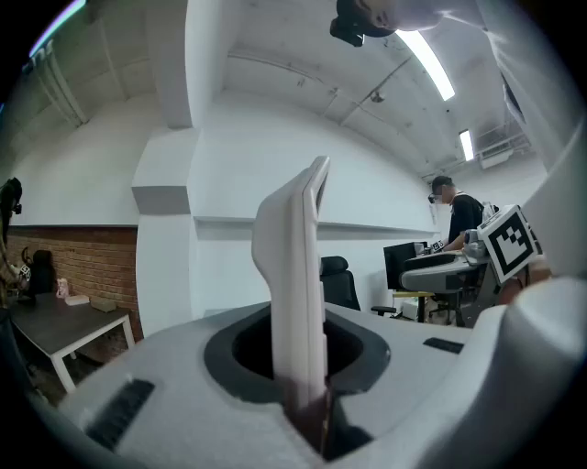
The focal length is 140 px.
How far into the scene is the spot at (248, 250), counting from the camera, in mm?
~1130 mm

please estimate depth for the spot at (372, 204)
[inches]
~66.0 in

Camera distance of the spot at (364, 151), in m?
~1.944 m

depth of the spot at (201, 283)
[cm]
~93.3 cm

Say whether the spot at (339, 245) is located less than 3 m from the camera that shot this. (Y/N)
Y

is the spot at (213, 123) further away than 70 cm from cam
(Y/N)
Y

